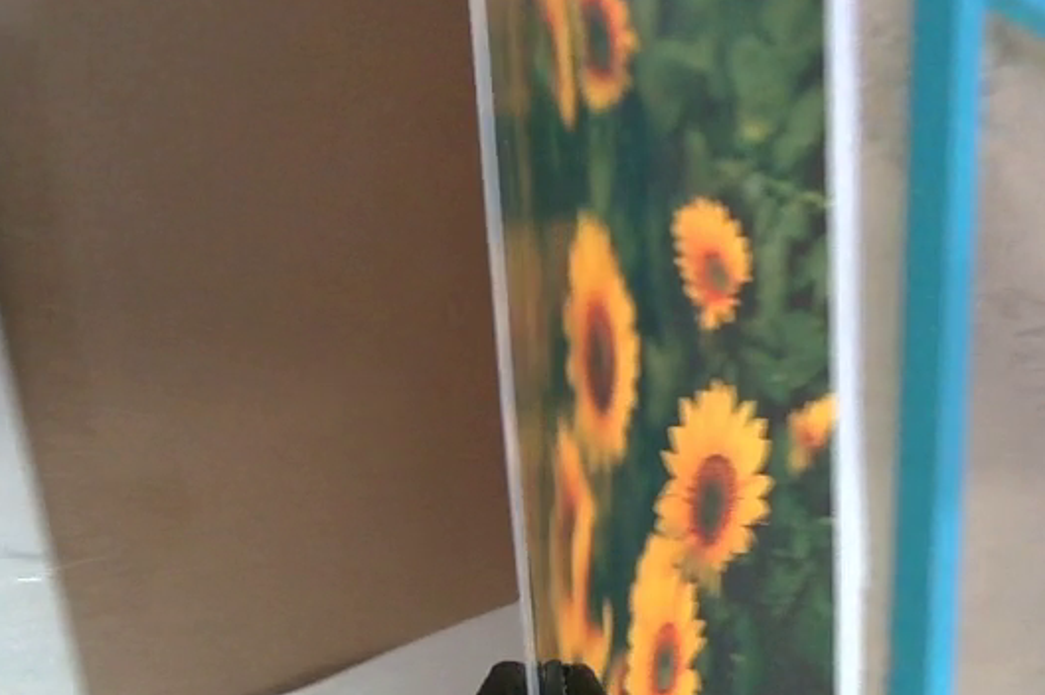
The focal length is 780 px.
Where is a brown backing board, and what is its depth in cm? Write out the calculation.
Position in the image: (222, 151)
Endpoints: (13, 358), (485, 252)
Span in the image = sqrt((485 - 13)^2 + (358 - 252)^2) = 484 px
Physical span ≈ 11.3 cm
Distance from the camera = focal length * physical span / span in the image = 780 * 11.3 / 484 = 18.2 cm
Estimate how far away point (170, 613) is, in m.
0.17
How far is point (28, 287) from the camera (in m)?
0.15
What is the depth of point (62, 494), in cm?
16.0
